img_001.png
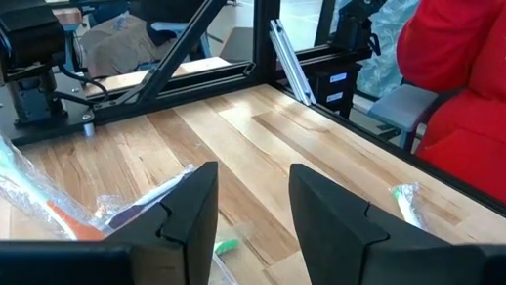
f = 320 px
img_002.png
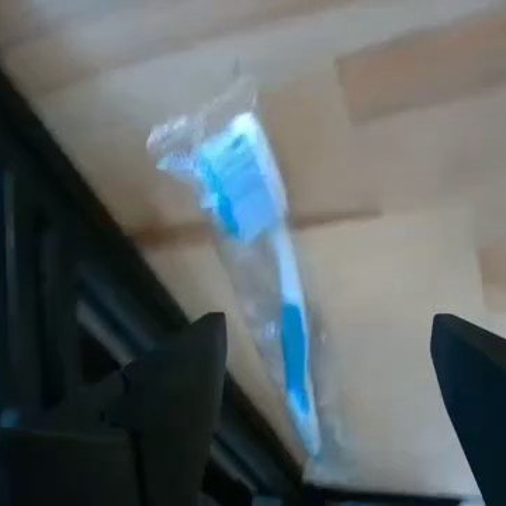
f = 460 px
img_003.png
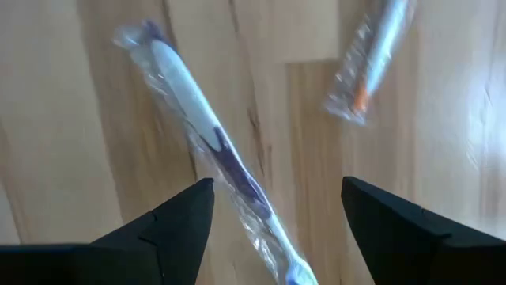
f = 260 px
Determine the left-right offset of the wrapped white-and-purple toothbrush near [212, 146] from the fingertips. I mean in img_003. Left: 3.5 cm.
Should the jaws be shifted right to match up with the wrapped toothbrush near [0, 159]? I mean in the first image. No.
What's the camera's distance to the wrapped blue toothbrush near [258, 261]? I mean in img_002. 13.6 cm.
